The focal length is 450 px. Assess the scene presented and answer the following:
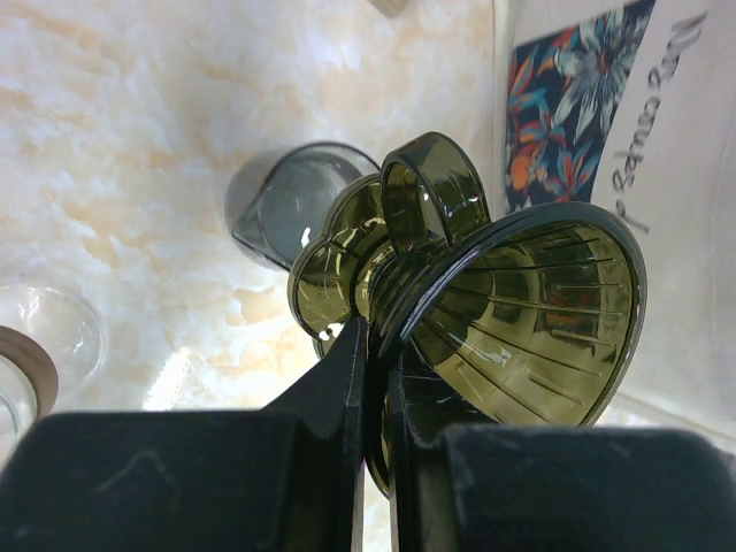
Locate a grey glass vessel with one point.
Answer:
(282,207)

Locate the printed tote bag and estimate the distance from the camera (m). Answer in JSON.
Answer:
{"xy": [598, 104], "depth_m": 0.270}

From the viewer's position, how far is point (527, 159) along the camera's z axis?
33.6 centimetres

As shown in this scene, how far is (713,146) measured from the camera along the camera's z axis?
0.191 metres

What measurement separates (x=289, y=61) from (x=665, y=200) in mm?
262

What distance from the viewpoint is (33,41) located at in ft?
0.899

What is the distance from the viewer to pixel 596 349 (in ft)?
0.523

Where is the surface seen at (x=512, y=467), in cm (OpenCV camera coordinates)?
(1.0, 1.4, 3.2)

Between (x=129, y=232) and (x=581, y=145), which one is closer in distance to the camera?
(x=581, y=145)

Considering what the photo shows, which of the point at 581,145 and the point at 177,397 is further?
the point at 177,397

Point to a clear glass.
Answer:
[46,334]

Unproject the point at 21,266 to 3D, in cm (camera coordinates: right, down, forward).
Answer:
(-22.9, -0.7, 28.9)

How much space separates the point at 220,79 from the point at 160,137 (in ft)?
0.190

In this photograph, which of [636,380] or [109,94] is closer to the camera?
[636,380]

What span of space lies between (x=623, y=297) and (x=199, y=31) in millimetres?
310

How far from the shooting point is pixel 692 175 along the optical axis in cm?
19.8

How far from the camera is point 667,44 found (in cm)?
23.0

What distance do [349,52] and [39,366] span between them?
0.947 feet

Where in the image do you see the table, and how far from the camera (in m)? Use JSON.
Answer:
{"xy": [116, 115], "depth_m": 0.295}

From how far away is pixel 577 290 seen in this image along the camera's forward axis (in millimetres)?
157

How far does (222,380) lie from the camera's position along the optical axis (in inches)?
13.60

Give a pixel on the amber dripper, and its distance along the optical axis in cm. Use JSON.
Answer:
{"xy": [518, 312], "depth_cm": 17.3}
